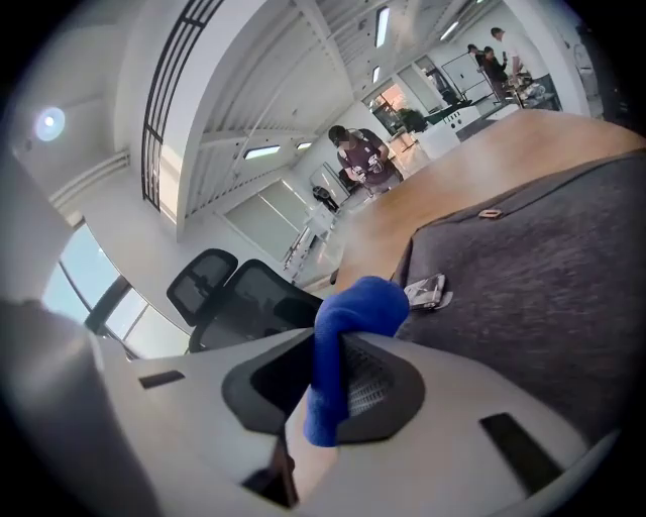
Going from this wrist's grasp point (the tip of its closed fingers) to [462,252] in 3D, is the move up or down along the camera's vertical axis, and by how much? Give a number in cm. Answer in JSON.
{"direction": "up", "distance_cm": 5.4}

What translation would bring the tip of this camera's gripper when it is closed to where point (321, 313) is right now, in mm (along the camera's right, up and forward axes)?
(5, 10, 1)

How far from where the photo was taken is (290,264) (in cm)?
384.9

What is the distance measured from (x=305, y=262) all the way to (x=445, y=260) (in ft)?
13.307

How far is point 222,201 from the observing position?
3.357 metres

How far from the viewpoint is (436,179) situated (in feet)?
1.384

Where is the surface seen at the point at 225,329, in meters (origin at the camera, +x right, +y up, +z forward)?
(-0.390, -0.300, 0.509)

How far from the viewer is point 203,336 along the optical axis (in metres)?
0.444

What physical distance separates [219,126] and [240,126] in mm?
454

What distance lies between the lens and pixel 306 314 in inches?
28.52

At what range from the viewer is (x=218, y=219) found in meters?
3.140

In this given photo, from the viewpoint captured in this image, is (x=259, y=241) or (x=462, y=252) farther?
(x=259, y=241)

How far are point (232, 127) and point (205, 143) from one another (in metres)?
0.687

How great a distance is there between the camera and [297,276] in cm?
375.0

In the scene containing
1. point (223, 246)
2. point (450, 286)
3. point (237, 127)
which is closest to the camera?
point (450, 286)

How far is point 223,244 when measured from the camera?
119.76 inches

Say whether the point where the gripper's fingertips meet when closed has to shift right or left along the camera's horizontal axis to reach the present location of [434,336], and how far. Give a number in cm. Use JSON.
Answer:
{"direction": "right", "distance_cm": 9.5}

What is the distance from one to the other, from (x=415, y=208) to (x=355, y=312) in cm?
44.0

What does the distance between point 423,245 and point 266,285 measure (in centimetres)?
70.7

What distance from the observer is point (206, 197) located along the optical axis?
9.114 feet

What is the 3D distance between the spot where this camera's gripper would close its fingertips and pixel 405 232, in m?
0.373

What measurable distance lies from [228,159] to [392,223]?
3.276m

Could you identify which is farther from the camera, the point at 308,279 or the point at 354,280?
the point at 308,279

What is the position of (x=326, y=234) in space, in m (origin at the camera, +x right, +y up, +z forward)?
(0.075, 0.560, 4.401)

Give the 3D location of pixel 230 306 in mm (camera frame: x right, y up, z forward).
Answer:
(-402, -226, 581)

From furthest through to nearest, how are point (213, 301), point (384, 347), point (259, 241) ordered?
point (259, 241) > point (213, 301) > point (384, 347)

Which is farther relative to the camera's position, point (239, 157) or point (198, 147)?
point (239, 157)
